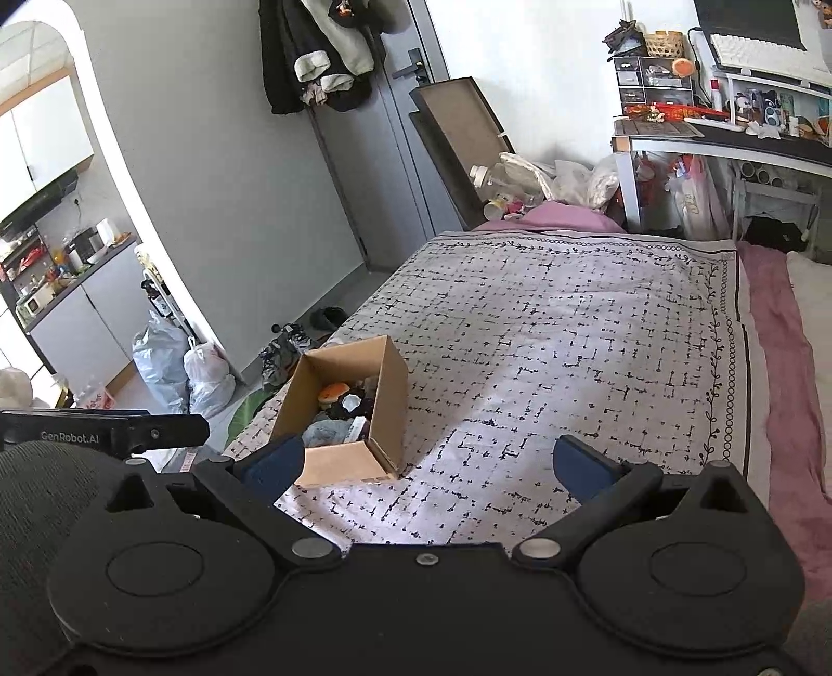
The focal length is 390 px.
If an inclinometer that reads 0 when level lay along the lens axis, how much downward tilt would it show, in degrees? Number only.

34

